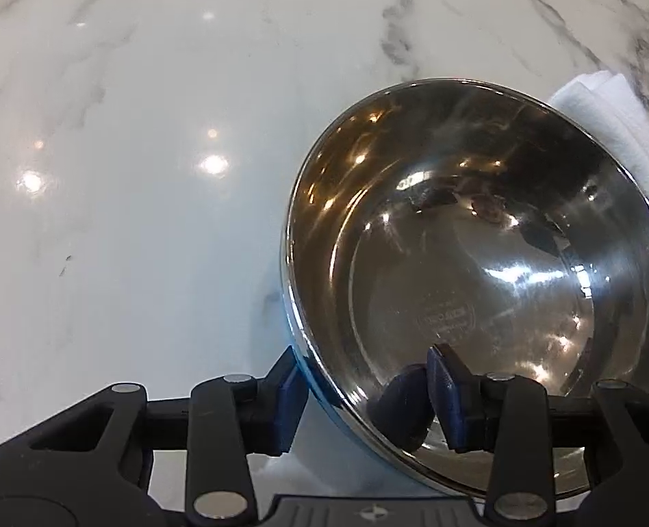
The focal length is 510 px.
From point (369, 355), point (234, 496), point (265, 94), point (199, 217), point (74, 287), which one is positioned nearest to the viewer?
point (234, 496)

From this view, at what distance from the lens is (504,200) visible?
0.17 m

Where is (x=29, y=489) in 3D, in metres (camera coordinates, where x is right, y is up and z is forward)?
(-0.043, -0.033, 0.059)

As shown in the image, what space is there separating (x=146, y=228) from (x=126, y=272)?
0.77 inches

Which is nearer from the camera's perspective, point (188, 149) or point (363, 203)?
point (363, 203)

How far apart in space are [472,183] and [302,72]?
113 millimetres

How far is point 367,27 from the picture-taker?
264 millimetres

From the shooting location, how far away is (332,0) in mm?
268

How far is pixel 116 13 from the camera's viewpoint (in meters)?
0.23

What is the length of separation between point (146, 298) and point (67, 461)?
0.380 ft

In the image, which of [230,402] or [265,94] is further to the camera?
[265,94]

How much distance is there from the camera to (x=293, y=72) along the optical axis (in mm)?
238

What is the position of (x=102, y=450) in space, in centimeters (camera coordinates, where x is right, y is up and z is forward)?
(-3.6, -3.0, 7.2)

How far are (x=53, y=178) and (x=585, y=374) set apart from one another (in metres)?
0.22

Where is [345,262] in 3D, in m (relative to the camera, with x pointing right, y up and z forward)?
(0.006, 0.000, 0.157)

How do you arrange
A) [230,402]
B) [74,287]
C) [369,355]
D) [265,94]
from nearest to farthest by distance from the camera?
[230,402], [369,355], [74,287], [265,94]

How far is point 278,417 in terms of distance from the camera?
10.0 centimetres

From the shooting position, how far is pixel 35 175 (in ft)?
0.62

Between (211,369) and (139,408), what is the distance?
0.09m

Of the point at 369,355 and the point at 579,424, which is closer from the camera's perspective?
the point at 579,424

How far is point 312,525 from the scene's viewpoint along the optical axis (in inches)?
2.28

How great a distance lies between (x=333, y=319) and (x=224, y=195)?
0.08 m

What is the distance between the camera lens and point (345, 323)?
0.15 meters
